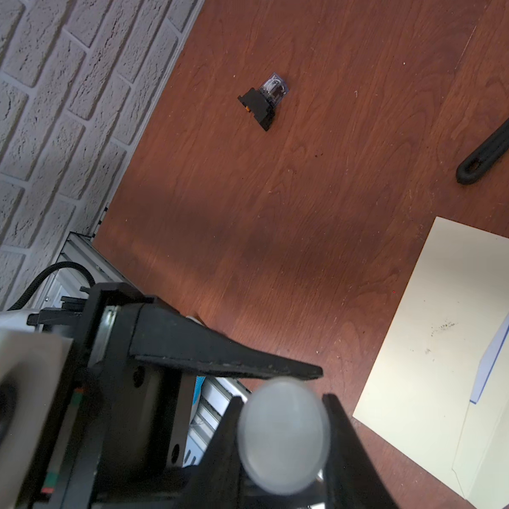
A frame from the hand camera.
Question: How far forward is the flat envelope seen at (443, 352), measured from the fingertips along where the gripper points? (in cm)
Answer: 14.4 centimeters in the pointing direction.

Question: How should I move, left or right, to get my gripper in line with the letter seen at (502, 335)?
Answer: For the letter seen at (502, 335), it's right.

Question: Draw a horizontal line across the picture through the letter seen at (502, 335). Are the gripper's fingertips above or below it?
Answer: The gripper's fingertips appear below the letter seen at (502, 335) in the picture.

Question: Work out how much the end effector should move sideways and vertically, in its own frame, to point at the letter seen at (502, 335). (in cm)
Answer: To line the gripper up with the letter seen at (502, 335) in its own frame, it should move 20.6 centimeters right and 9.8 centimeters down.

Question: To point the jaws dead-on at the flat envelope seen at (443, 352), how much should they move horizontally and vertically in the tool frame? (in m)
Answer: The gripper should go 0.161 meters right and 0.125 meters down.

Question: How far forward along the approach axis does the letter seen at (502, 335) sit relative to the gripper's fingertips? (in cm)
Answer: 13.7 centimeters in the pointing direction.

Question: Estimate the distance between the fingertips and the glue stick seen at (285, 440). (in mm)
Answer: Distance is 16 millimeters.

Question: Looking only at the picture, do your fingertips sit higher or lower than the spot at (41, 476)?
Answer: The fingertips are higher in the picture.

